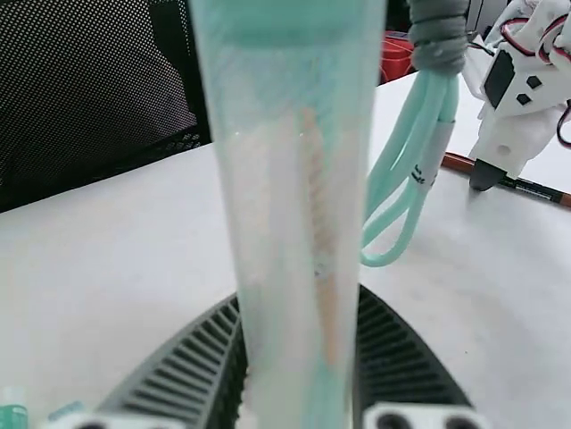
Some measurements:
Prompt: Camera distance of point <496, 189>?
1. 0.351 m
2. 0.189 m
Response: 1

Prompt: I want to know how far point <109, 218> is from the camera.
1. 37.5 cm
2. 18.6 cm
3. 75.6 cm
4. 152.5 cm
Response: 1

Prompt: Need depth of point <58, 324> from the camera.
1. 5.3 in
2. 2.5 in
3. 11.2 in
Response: 3

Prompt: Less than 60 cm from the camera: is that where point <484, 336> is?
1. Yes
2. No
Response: 1

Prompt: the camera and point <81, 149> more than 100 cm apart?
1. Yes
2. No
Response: 2

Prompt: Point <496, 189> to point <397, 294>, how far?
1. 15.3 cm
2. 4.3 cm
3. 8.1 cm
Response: 1

